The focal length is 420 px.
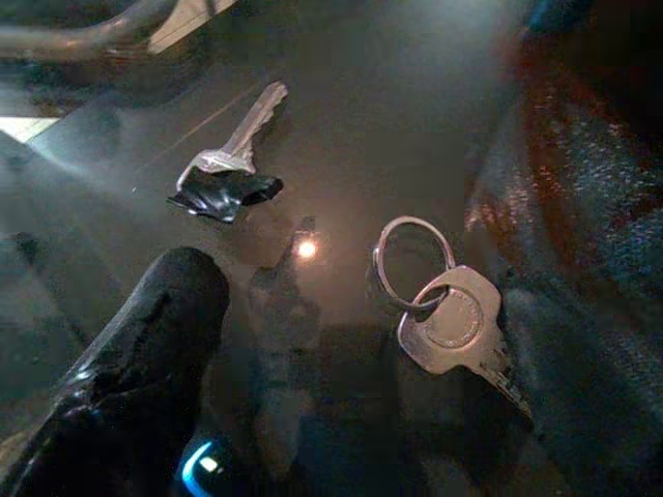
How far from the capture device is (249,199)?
10.2 cm

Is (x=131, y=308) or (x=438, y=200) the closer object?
(x=131, y=308)

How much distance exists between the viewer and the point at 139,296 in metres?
0.08

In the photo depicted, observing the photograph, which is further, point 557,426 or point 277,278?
point 277,278

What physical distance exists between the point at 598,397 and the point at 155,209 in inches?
4.71

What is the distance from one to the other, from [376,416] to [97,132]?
124mm

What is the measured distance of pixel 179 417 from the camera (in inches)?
2.79

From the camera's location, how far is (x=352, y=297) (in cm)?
11.8

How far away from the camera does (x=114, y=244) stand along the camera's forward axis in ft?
0.41

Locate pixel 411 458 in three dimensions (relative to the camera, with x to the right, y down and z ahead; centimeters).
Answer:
(2.0, 5.4, 10.4)

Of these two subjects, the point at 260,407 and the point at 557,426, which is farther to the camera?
the point at 260,407

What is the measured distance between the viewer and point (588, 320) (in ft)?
0.25

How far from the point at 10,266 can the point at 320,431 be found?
102 mm

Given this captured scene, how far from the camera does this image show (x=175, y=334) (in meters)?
0.07

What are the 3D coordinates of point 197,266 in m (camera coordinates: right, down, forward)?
(-0.029, 0.005, 0.090)

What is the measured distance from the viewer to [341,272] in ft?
0.40
